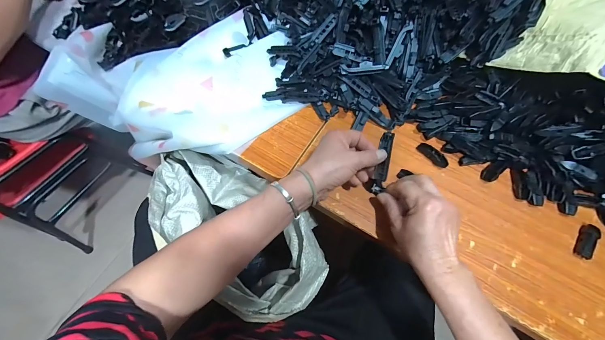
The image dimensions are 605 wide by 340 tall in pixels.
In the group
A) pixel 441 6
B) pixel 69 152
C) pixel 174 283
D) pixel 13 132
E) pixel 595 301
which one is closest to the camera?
pixel 174 283

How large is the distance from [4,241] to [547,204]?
5.189 feet

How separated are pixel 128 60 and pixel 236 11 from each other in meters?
0.229

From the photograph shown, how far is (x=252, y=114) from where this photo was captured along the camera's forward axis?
0.472 meters

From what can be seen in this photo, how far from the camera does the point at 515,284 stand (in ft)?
1.159

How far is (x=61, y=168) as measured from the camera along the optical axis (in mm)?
760

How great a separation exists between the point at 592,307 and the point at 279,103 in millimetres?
526

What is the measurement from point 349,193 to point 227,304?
249 mm

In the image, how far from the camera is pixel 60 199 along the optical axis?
0.775 meters

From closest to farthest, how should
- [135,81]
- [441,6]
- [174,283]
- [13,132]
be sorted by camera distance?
[174,283], [441,6], [135,81], [13,132]

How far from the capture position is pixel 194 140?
444 mm

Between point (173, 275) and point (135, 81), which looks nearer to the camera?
point (173, 275)

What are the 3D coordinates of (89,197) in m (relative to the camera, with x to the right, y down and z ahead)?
(-0.805, 0.105, 1.011)

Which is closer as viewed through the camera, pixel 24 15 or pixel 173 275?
pixel 173 275

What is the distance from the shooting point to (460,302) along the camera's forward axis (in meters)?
0.284

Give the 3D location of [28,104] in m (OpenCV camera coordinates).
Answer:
(-0.591, -0.142, 0.577)

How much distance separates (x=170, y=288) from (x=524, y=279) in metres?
0.436

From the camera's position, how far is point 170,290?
10.33 inches

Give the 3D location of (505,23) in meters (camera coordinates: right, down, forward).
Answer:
(0.307, -0.222, 0.405)

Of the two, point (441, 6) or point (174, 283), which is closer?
point (174, 283)

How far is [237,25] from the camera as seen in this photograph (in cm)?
52.5

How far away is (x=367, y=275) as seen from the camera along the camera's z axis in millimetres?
501

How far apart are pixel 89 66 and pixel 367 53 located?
0.506 meters
